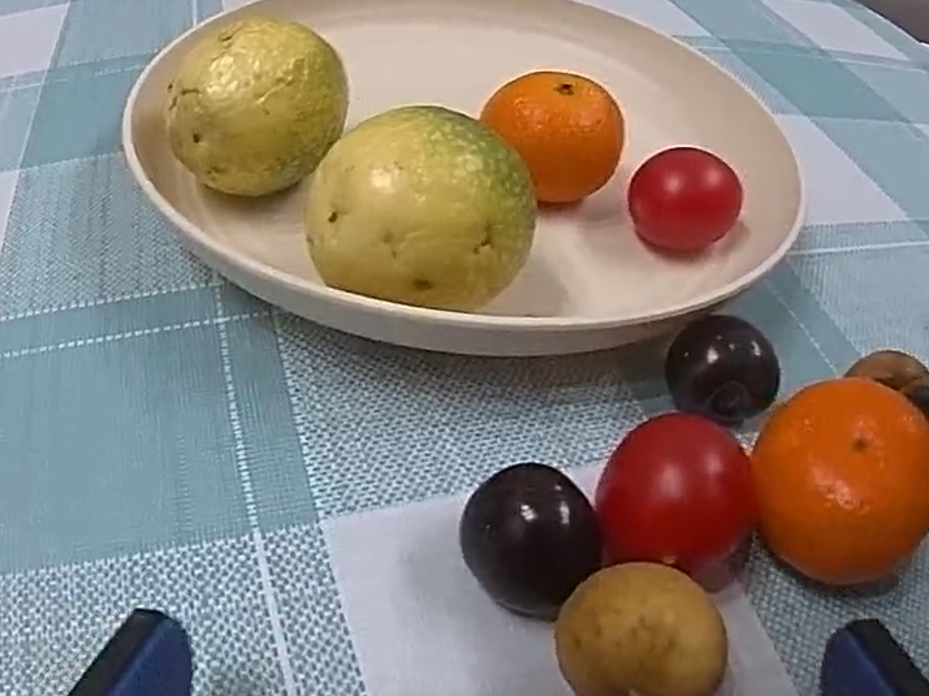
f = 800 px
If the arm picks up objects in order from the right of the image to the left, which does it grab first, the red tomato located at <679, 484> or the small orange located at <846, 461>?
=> The small orange.
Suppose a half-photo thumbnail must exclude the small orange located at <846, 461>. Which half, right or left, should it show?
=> Left.
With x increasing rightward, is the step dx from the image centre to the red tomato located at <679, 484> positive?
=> Yes.
